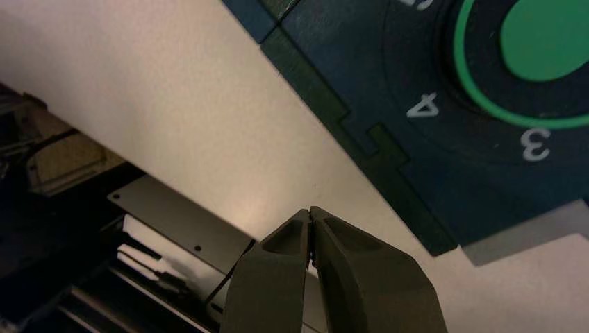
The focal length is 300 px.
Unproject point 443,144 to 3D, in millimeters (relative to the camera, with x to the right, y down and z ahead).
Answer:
(47, -6, 93)

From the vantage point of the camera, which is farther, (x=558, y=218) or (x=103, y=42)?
(x=103, y=42)

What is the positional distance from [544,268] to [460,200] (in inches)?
5.75

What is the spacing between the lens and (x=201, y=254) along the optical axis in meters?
0.407

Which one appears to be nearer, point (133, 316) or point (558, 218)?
point (558, 218)

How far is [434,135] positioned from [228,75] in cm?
15.5

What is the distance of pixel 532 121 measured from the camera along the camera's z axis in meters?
0.068

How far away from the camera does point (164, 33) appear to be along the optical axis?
210mm

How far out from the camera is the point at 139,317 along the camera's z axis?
11.49 inches

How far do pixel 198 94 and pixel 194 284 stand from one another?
0.314 m

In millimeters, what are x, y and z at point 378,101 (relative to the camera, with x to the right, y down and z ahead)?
(28, -20, 95)

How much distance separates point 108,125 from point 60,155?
177.8 centimetres

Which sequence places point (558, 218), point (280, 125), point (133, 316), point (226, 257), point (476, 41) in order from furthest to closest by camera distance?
point (226, 257) > point (133, 316) > point (280, 125) > point (558, 218) > point (476, 41)

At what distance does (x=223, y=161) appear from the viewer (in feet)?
0.775

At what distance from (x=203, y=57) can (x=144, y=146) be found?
0.102 metres

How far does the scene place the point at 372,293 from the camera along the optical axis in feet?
0.231

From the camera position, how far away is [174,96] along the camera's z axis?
0.227m

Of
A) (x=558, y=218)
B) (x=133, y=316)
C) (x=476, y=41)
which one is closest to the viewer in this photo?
(x=476, y=41)

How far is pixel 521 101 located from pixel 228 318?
0.085 m

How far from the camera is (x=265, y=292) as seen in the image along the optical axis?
7.0 centimetres

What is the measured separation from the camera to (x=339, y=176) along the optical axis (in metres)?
0.208

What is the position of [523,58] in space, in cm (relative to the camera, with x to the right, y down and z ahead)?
(4.9, -2.3, 6.3)

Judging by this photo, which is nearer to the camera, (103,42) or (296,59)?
(296,59)
